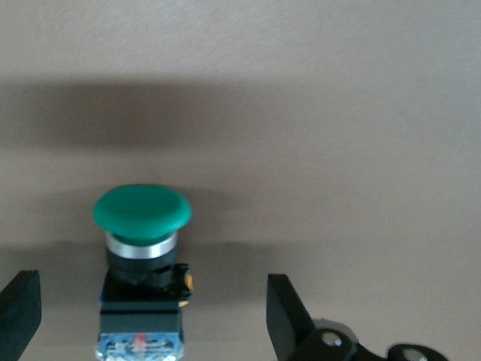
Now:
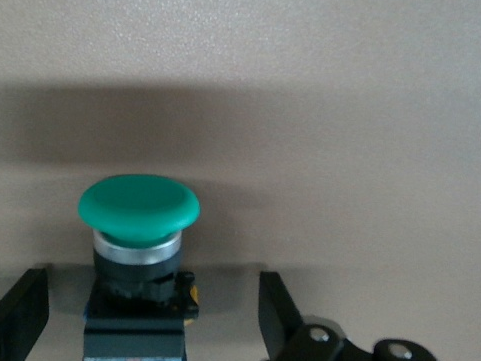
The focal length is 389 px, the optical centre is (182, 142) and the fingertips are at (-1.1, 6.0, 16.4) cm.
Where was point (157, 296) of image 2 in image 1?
[157, 283]
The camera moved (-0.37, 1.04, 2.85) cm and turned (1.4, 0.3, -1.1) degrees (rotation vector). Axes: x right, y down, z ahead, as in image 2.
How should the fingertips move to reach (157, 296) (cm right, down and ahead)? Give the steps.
Same point in image 1: (157, 283)
Lens distortion: small
Corrected for the turn = (157, 283) rotated by (-1.4, -0.3, 1.1) degrees = (152, 293)
Parallax in x = 152 - 157 = -5 px, too small to triangulate
Depth by eye ≈ 12.2 cm
Right of the camera = (x - centre x) × depth / focal length = (157 - 182) × 12.2 / 389 = -0.8 cm
Down from the camera = (y - centre y) × depth / focal length = (296 - 142) × 12.2 / 389 = 4.8 cm
From the fingertips = (right, down, depth) - fingertips = (-0.8, 4.8, 12.2) - (-1.1, 6.0, 16.4) = (0.3, -1.2, -4.2) cm
Between the fingers? maybe
